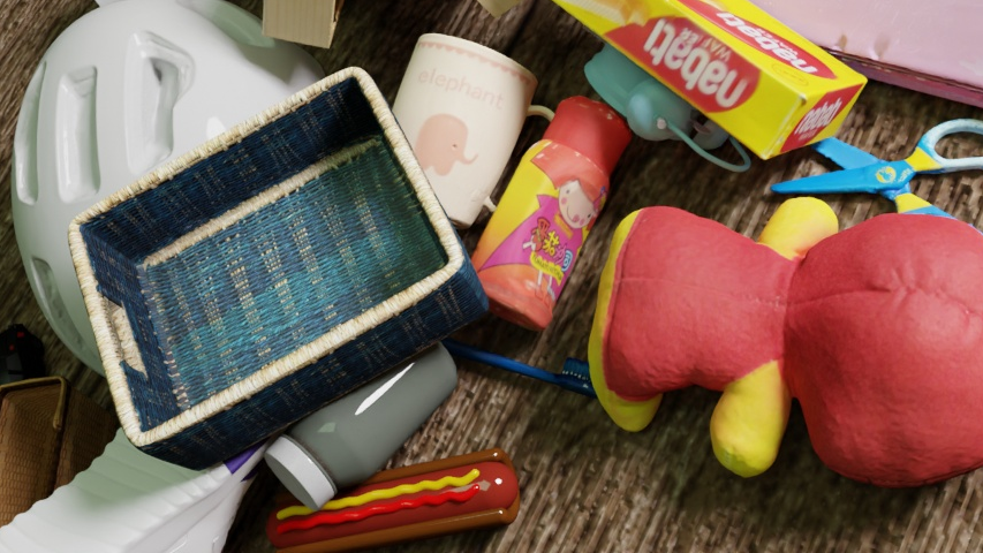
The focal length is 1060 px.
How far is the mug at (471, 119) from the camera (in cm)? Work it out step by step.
Edges: (533, 74), (440, 204)
Actual size: about 9.9 cm
Apparent size = sqrt((533 - 440)^2 + (204 - 74)^2) = 160 px
Depth = focal length * actual size / apparent size = 1060 * 9.9 / 160 = 65.6 cm
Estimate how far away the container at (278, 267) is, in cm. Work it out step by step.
Edges: (106, 373), (435, 196)
Actual size: about 20.1 cm
Apparent size = sqrt((435 - 106)^2 + (373 - 196)^2) = 374 px
Depth = focal length * actual size / apparent size = 1060 * 20.1 / 374 = 57.0 cm
